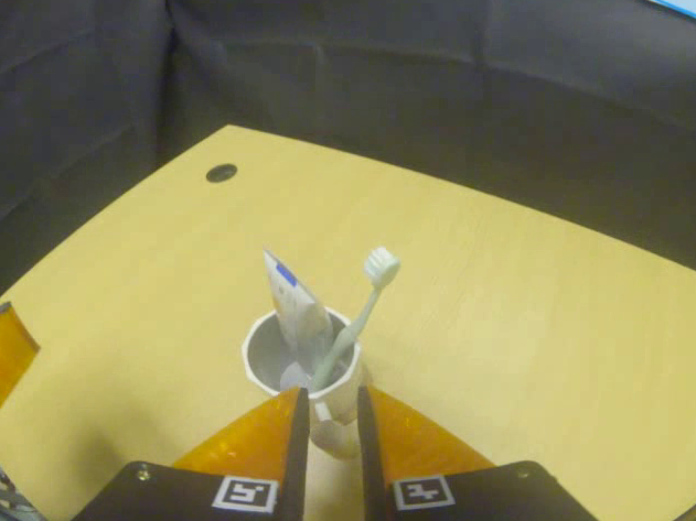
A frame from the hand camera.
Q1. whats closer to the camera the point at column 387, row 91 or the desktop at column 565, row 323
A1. The desktop at column 565, row 323

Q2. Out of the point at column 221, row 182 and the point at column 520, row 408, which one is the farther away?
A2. The point at column 221, row 182

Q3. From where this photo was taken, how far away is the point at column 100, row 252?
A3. 47.0 centimeters

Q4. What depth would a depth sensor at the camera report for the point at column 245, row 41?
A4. 57.0 centimeters

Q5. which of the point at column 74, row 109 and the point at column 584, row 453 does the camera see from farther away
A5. The point at column 74, row 109

